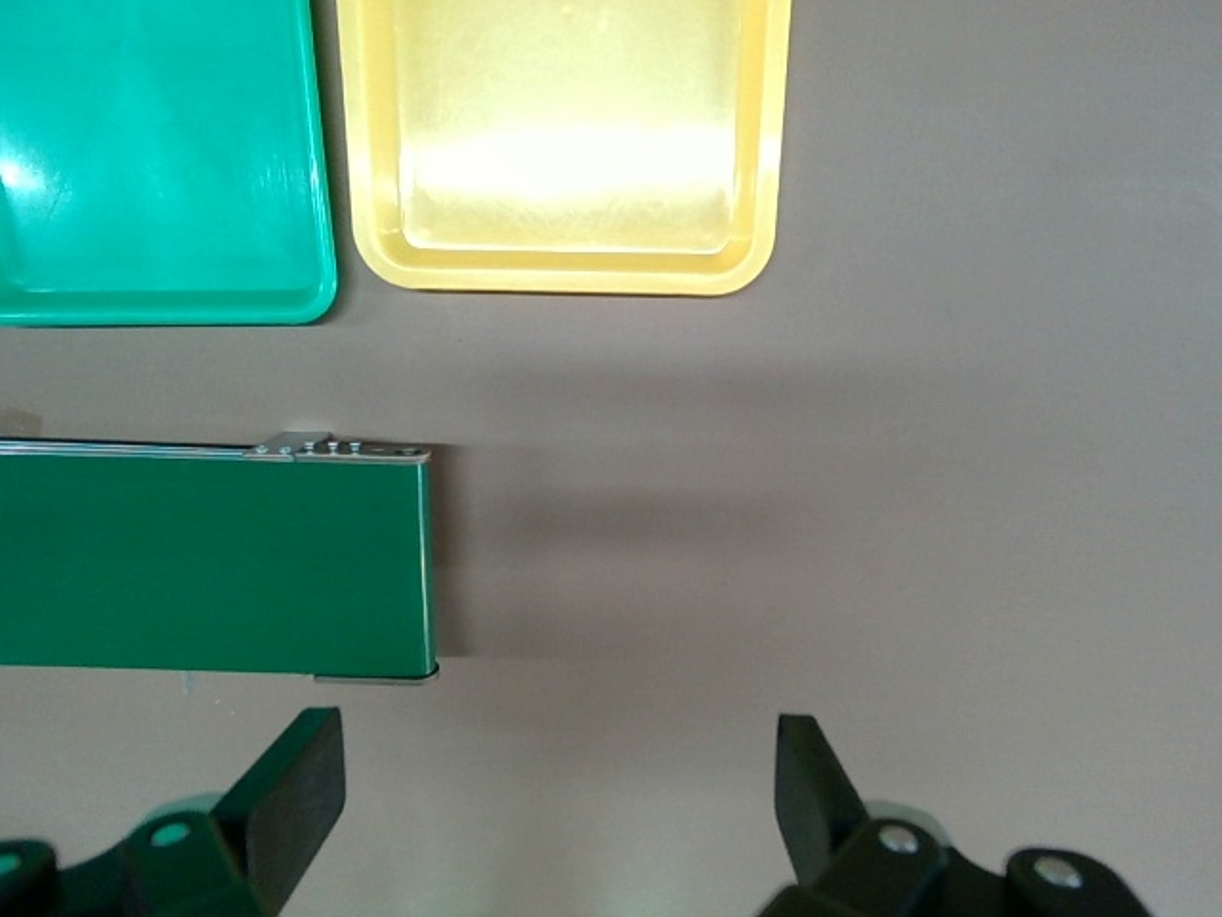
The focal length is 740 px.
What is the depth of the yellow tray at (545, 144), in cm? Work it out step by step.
Physical size ≈ 26.5 cm
Edges: (348, 147), (779, 147)
Size in pixels = 779 - 348 = 431 px
Distance = focal length * physical size / size in pixels = 740 * 26.5 / 431 = 45.5 cm
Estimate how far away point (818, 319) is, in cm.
49.9
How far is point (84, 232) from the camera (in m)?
0.49
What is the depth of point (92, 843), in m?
0.62
